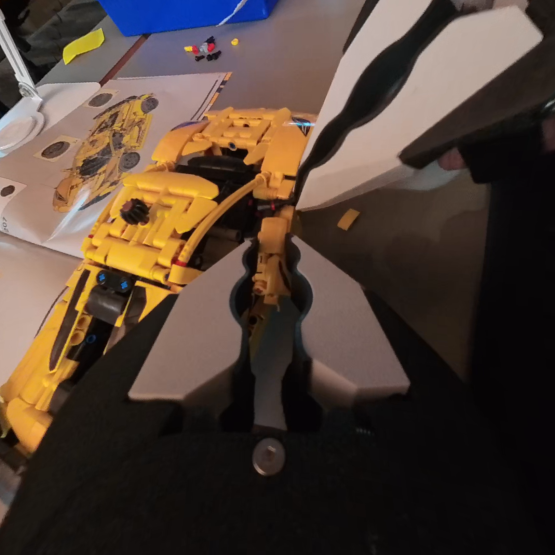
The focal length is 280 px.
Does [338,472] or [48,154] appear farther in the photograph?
[48,154]

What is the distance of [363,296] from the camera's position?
0.094 m

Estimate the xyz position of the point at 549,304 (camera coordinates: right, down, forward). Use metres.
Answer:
(0.124, 0.012, 0.126)

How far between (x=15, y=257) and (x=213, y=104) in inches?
9.41

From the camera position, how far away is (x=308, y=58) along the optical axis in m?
0.282

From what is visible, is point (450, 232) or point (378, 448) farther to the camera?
point (450, 232)

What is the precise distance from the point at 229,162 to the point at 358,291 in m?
0.131

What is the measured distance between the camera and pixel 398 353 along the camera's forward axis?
0.246 feet

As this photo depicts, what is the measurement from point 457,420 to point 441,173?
0.111 meters

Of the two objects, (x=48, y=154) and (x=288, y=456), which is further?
(x=48, y=154)

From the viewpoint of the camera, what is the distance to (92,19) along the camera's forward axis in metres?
2.460

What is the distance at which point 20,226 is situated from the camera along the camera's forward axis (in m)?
0.249

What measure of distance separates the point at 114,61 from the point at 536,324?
57.3cm

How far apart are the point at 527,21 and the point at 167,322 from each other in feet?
0.405

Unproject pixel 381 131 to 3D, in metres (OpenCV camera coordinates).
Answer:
(0.038, -0.053, 0.098)

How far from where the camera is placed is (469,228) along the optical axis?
0.551ft

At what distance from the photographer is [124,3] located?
37.7cm

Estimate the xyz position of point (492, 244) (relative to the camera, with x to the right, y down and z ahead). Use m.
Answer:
(0.121, -0.019, 0.154)

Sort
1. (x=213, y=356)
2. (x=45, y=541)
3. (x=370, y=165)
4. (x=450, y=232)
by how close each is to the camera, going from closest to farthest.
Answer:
(x=45, y=541) → (x=213, y=356) → (x=370, y=165) → (x=450, y=232)

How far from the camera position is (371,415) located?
62 mm

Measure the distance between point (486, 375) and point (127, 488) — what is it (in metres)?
0.147

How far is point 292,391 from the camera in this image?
0.156 m

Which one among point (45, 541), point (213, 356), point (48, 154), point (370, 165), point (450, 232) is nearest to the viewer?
point (45, 541)
